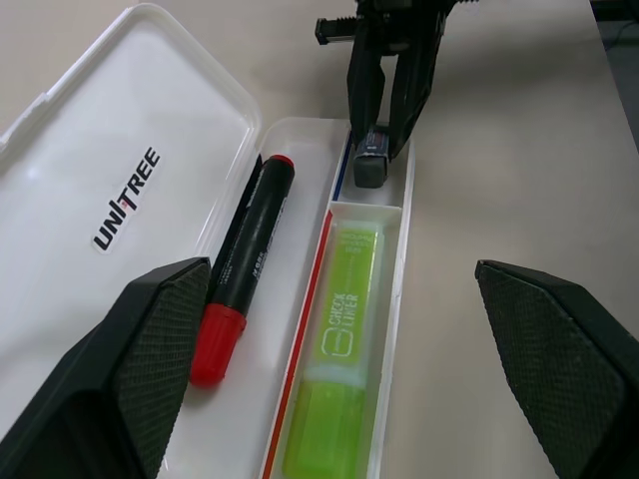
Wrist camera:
Camera-to-spot at column 272, row 302 range, in cm?
=> 17.5
Tell me which of the red marker near column 239, row 271 and the spot at column 504, row 175 is more distant from the lens.
=> spot at column 504, row 175
Depth comparison between the spot at column 615, row 426 and the spot at column 71, row 99: which is farther?
=> spot at column 71, row 99
Report the depth value at the spot at column 362, row 227. Report lengths in cm.
=> 17.9
does the spot at column 330, row 371 sit further than 20cm away from the lens
(yes/no)
=> No
Please estimate how far the red marker near column 239, row 271 lies from the spot at column 71, row 99. Report lengths in cm.
=> 9.3
Does the spot at column 361, row 290 sit beyond the 28cm mark from the camera? (yes/no)
=> No
What's the length of the vector from the spot at column 504, row 175 to the spot at column 272, row 302, in cm?
=> 13.9
